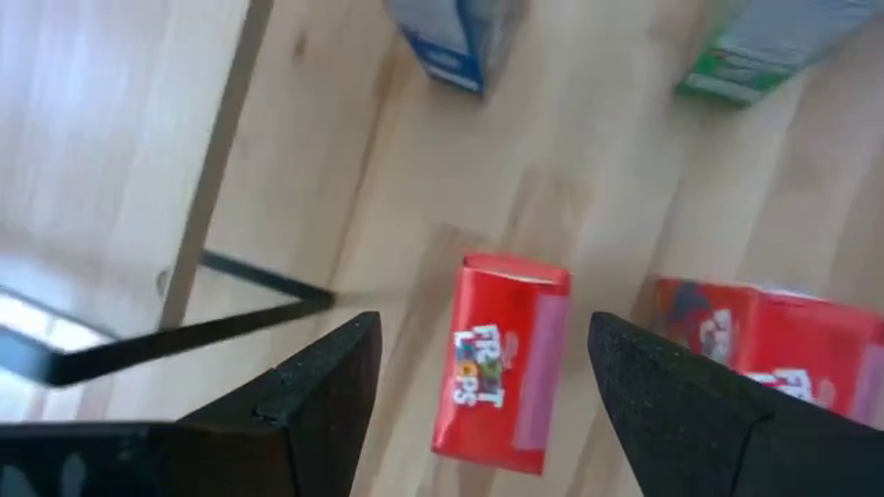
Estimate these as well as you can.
Operator: Does the red cereal box at (x=511, y=294) measure wider than 7.7cm across?
Robot: no
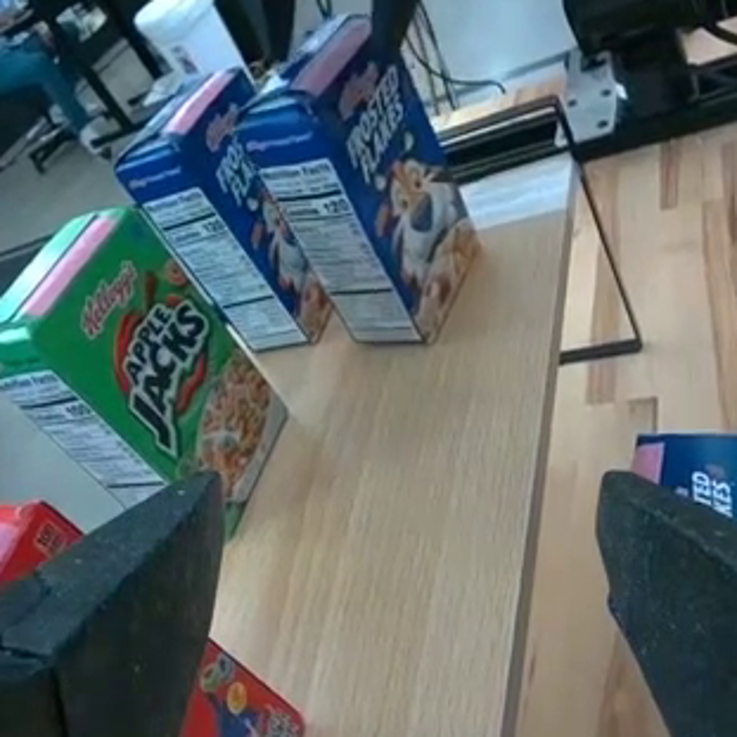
Operator: Does the green cereal box at (x=103, y=342) measure wider than 10cm across?
Robot: no
